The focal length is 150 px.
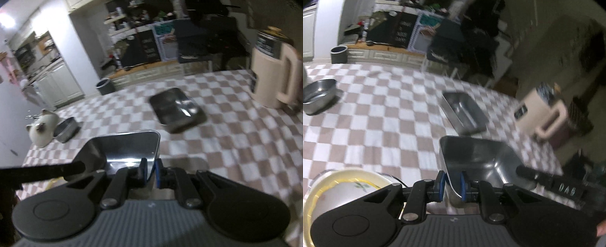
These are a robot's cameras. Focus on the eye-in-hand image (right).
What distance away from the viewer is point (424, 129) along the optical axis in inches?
13.14

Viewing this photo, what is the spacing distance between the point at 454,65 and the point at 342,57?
54.06 inches

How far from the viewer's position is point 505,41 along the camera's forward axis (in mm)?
1788

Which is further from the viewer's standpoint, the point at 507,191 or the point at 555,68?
the point at 555,68

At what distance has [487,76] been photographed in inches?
69.52

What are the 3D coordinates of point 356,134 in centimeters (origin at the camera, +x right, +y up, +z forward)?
(-19.8, -1.7, 24.7)

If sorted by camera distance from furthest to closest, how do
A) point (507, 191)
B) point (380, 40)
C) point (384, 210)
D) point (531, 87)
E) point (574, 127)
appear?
1. point (531, 87)
2. point (380, 40)
3. point (574, 127)
4. point (507, 191)
5. point (384, 210)

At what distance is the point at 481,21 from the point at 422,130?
5.854 feet

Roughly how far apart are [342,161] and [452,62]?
59.42 inches

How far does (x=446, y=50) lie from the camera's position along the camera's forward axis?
1.528m

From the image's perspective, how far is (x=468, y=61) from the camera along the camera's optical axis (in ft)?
5.373

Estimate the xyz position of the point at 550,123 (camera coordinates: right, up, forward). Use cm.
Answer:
(35.5, 1.2, 45.8)

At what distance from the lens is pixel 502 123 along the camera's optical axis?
0.502m

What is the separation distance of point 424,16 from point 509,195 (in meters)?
1.913

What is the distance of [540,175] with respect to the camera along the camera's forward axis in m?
0.131

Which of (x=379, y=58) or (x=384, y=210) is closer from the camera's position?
(x=384, y=210)

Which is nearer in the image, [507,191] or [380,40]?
[507,191]

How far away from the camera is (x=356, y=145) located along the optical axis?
0.233 m

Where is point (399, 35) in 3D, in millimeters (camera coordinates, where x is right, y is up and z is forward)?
(-678, 1133, 1524)

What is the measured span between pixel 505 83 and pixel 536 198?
2692 millimetres

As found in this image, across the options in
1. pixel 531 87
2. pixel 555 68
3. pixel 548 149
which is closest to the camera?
pixel 548 149

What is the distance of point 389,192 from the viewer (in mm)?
78
